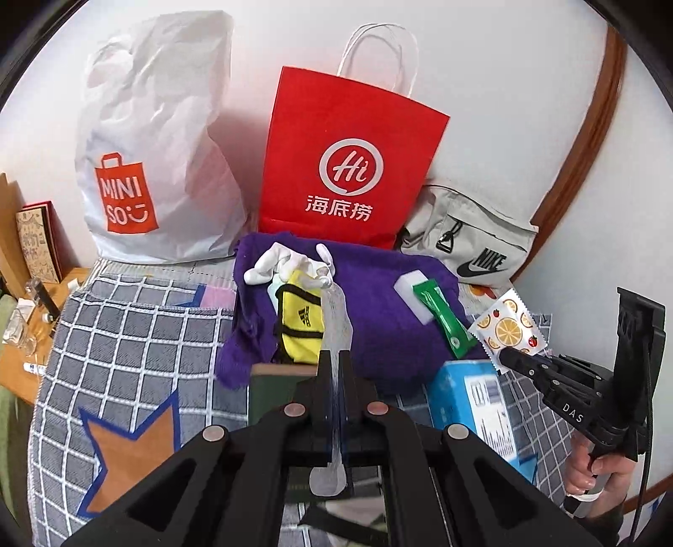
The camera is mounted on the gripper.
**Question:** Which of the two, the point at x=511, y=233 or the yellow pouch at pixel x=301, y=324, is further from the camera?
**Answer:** point at x=511, y=233

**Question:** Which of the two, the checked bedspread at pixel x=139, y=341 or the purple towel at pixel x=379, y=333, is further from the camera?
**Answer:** purple towel

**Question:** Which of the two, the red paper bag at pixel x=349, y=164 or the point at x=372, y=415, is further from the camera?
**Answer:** red paper bag at pixel x=349, y=164

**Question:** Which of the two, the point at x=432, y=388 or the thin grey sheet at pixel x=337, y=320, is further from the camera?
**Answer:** point at x=432, y=388

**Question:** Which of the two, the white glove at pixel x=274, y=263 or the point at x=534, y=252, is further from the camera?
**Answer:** point at x=534, y=252

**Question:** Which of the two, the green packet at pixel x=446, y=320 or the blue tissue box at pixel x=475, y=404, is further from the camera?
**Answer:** green packet

